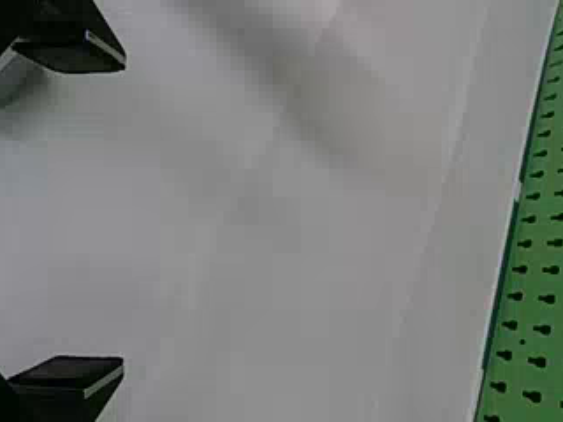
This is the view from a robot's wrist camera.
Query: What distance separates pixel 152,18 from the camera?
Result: about 15.0 inches
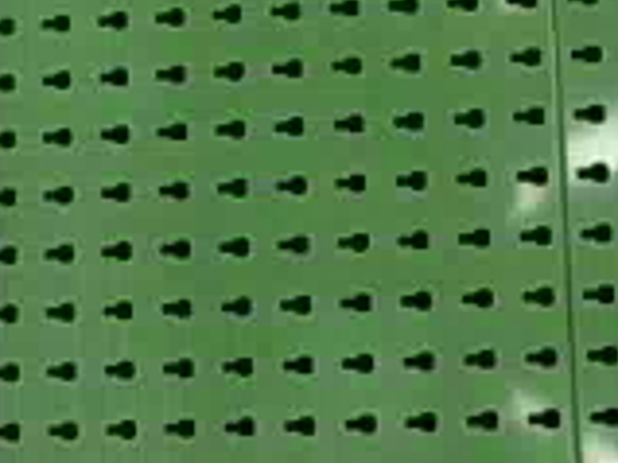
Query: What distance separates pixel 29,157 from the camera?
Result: about 27.9 inches
